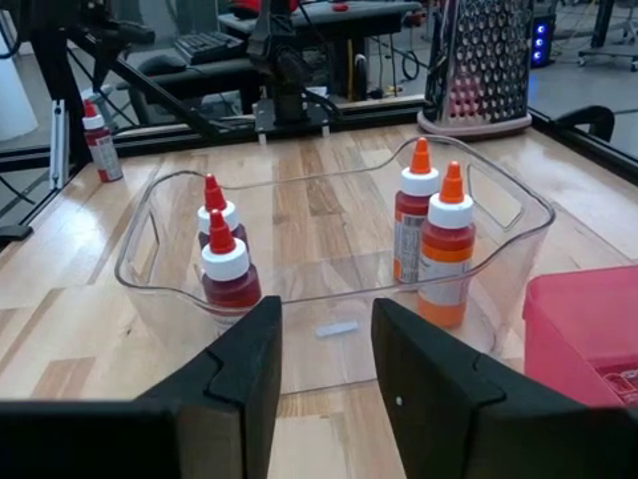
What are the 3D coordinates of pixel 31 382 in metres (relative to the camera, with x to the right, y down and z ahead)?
(-0.214, 0.106, 0.303)

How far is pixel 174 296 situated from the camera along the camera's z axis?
219 millimetres

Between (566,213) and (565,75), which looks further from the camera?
(565,75)

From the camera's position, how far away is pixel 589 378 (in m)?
0.21

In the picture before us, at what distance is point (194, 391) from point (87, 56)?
804mm

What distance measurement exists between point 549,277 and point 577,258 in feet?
0.54

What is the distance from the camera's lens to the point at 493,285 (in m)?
0.28

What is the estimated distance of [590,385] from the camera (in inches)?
8.26

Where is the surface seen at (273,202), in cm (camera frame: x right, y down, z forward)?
(-5.8, -4.5, 53.1)

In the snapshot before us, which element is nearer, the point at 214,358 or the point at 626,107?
the point at 214,358

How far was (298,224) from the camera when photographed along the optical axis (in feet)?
1.58

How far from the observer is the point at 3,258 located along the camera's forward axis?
1.513ft

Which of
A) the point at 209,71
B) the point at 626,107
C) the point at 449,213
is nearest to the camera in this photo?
the point at 449,213

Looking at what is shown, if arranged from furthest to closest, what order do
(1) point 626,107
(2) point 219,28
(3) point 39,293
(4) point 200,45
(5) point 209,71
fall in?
(1) point 626,107
(2) point 219,28
(4) point 200,45
(5) point 209,71
(3) point 39,293

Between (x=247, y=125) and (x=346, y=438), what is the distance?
24.41 inches

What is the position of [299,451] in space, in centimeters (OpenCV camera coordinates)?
(-1.2, 12.4, 24.9)

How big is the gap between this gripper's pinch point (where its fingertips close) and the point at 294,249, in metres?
0.33

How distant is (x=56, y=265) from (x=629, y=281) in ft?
1.64

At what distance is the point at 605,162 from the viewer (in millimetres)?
546

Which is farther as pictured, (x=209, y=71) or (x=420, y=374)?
(x=209, y=71)

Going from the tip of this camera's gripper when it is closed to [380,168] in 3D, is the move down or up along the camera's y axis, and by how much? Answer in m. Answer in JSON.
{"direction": "up", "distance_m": 0.116}

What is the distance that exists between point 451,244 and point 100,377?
0.870 feet

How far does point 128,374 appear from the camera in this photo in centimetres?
30.5

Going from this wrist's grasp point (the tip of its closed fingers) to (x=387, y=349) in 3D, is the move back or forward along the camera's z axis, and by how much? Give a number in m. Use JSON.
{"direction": "back", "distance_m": 0.019}

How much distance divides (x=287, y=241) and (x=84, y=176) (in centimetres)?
42.5

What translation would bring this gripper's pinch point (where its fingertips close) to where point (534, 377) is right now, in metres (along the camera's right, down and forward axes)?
(0.130, 0.066, 0.165)

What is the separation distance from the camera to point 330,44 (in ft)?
4.19
